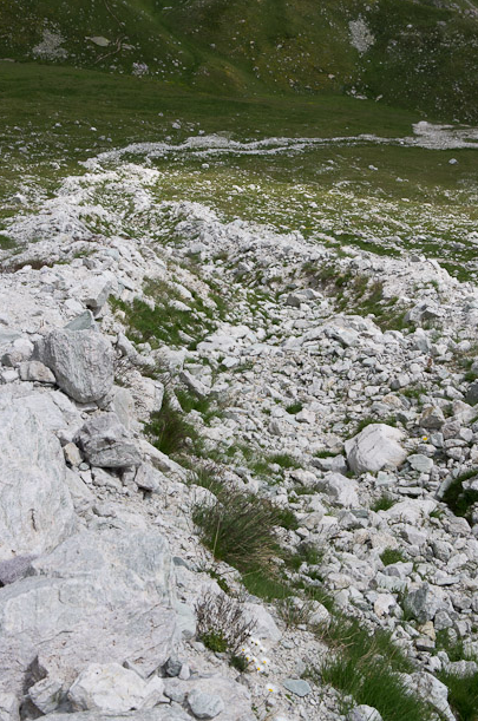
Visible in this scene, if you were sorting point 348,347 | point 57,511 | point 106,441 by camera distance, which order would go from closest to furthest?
point 57,511, point 106,441, point 348,347

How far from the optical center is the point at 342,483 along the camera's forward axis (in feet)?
33.3

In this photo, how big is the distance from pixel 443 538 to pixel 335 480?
6.99ft

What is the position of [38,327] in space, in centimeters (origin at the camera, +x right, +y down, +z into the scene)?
(-394, -65, 1054)

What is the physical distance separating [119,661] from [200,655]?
0.87 m

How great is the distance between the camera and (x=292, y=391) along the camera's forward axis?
13985 millimetres

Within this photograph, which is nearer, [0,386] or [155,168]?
[0,386]

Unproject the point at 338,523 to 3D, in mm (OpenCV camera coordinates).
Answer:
(1675, 2748, 9026)

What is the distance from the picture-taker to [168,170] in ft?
159

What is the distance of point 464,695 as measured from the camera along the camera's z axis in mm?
5782

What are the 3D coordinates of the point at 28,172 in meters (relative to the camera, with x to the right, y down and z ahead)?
(-15.28, -13.66, 38.97)

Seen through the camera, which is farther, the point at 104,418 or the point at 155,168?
the point at 155,168

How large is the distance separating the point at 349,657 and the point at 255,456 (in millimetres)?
5576

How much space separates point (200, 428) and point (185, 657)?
251 inches

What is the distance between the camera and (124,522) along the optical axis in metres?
6.21

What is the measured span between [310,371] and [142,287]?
5907 mm

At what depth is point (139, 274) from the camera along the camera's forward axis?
17.5m

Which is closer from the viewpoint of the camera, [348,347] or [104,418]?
[104,418]

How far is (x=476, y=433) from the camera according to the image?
11.0m

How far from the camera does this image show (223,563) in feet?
21.2

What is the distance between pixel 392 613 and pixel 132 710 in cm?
453

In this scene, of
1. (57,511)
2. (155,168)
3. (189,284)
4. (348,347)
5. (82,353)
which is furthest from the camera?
(155,168)

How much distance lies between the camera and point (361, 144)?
75.9 meters
